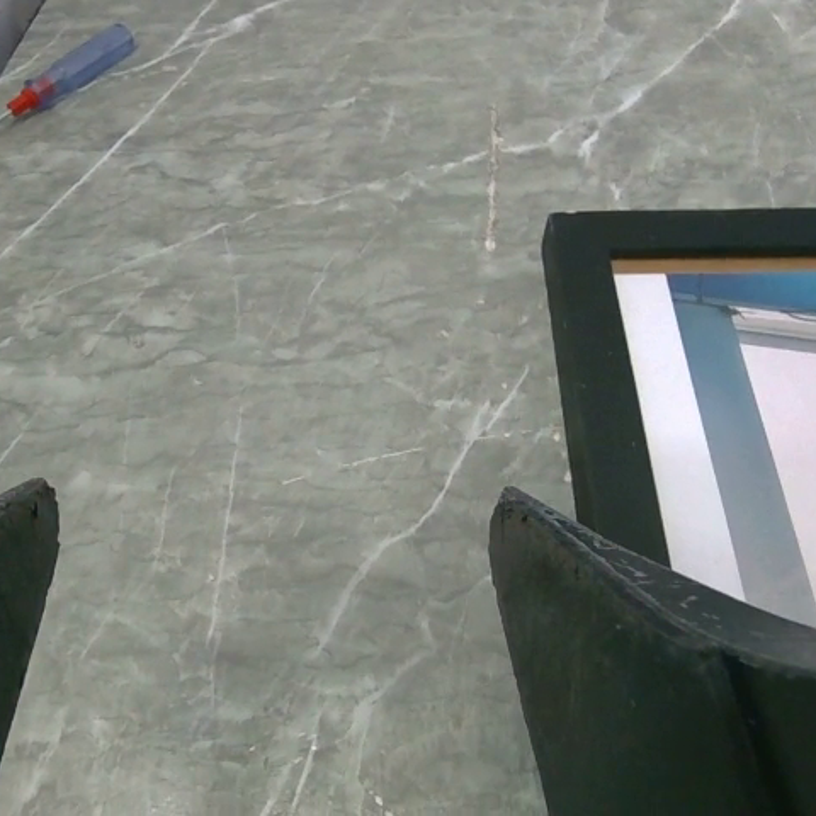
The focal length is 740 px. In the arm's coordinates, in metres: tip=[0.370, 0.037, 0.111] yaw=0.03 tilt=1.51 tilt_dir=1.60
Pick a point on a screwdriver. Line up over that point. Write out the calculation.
Screwdriver: pixel (80, 67)
Where the gripper would land: (313, 650)
Offset right in the picture ~ -0.127 m
Offset up in the picture ~ 0.318 m
Picture right, in the arm's axes = (cos(yaw), sin(yaw)) = (cos(0.03), sin(0.03)) = (1.000, 0.030)
Picture up, in the arm's axes = (-sin(yaw), cos(yaw)) = (-0.030, 1.000)
Move = offset right * picture right + offset up * picture up = -0.127 * (1.000, 0.030) + 0.318 * (-0.030, 1.000) = (-0.137, 0.314) m
Goal = tip + move = (0.370, 0.037) + (-0.137, 0.314) = (0.233, 0.351) m
Distance to move = sqrt((-0.137)**2 + 0.314**2) = 0.343 m
Lined up before the move (within 0.02 m)? 0.343 >= 0.02, so no
